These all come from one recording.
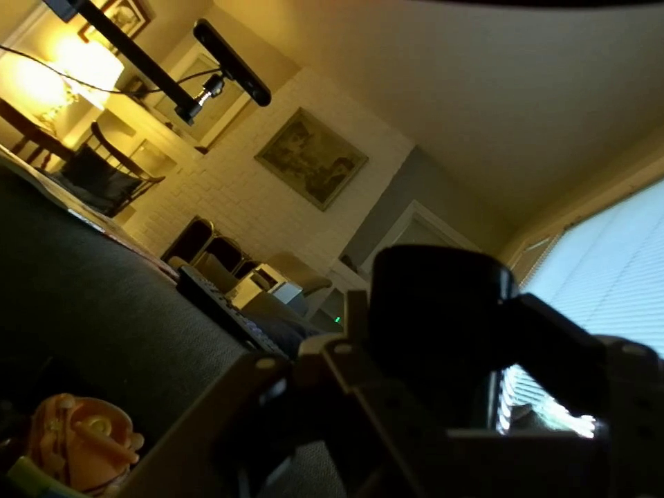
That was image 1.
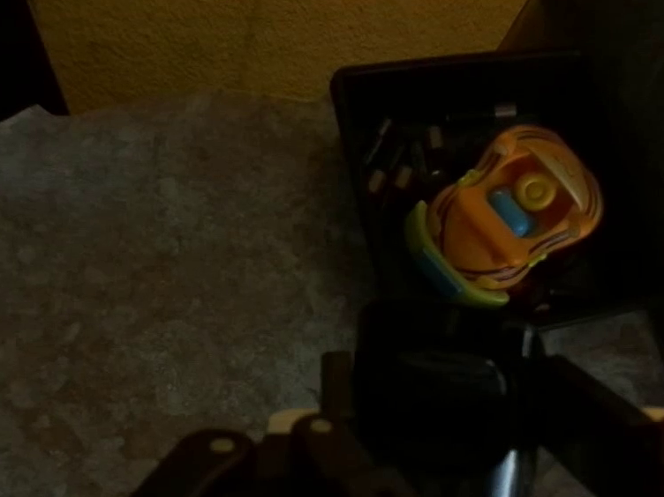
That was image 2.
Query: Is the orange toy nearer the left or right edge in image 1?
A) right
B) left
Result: B
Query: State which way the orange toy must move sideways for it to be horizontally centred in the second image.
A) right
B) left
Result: B
